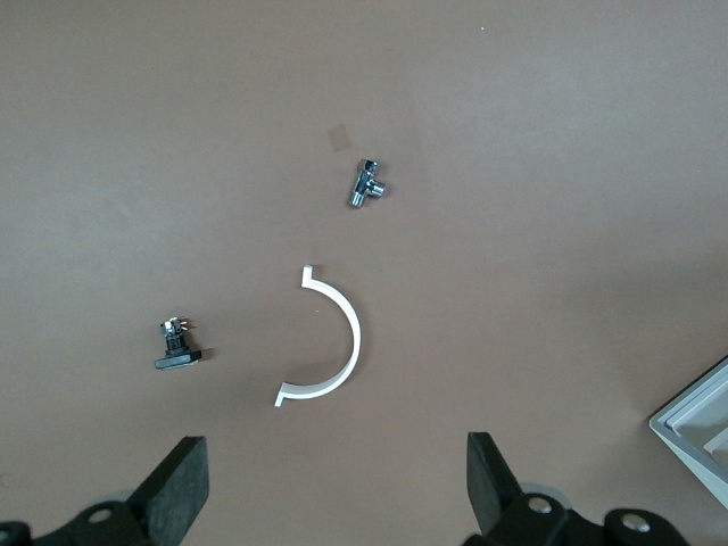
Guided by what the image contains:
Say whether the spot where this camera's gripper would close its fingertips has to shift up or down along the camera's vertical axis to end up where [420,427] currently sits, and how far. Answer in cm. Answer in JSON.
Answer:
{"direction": "down", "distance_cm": 14.3}

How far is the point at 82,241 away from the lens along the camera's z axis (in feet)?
1.883

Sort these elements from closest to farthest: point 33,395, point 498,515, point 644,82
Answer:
point 498,515
point 644,82
point 33,395

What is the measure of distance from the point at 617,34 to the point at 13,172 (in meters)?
0.767

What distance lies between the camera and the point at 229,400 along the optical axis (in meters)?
0.607

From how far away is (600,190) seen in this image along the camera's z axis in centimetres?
54.9

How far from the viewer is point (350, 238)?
566 mm

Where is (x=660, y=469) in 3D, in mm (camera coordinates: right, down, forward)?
(408, 267, 609)

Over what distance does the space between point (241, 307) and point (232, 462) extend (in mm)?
227

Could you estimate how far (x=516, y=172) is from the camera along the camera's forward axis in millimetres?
547

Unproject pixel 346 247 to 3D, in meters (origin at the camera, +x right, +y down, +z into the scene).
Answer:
(-0.027, -0.039, 0.568)

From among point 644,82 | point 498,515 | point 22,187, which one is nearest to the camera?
point 498,515

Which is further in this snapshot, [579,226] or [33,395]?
[33,395]

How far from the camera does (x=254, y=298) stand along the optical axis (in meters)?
0.582

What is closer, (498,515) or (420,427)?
(498,515)

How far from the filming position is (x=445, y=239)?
56.3cm

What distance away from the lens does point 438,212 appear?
0.558 metres

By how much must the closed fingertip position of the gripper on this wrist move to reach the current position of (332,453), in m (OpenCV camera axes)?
(-0.039, 0.184, 0.452)

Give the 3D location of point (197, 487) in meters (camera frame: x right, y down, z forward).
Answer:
(-0.056, 0.068, 0.143)

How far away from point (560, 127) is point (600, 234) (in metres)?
0.144

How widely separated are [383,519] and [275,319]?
1.084ft

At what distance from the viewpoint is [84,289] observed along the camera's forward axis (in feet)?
1.917

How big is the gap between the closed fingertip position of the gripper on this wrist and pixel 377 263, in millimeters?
414

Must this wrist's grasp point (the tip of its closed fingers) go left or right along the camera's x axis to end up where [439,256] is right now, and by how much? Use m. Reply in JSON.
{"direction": "right", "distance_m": 0.103}

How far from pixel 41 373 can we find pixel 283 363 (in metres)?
0.340

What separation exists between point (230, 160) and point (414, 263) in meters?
0.266

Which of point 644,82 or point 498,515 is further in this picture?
point 644,82
